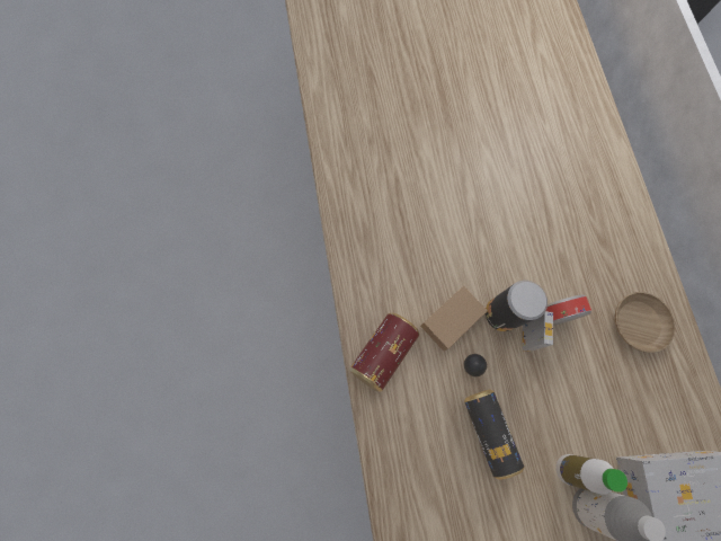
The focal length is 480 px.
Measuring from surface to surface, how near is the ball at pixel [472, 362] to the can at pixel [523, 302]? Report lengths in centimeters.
about 6 centimetres
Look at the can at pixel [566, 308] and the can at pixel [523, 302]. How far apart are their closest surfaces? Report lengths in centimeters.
about 2 centimetres
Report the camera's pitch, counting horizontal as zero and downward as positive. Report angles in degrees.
about 73 degrees
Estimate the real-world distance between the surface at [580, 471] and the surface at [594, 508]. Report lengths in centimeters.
about 6 centimetres
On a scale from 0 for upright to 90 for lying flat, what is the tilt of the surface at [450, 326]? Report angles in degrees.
about 90 degrees
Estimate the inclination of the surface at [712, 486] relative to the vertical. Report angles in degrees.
about 90 degrees
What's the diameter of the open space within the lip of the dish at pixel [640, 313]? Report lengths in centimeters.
about 11 centimetres
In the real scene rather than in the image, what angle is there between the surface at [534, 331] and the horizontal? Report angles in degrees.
about 90 degrees
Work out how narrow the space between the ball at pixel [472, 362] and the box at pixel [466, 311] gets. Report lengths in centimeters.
about 3 centimetres
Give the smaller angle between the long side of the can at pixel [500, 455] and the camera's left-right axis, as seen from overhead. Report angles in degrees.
about 71 degrees
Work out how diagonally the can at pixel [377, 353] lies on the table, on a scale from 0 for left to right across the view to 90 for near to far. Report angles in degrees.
about 55 degrees
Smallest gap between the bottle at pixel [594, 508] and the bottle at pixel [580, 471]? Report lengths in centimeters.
about 1 centimetre
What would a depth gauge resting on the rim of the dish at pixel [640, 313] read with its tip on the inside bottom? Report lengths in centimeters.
about 2 centimetres
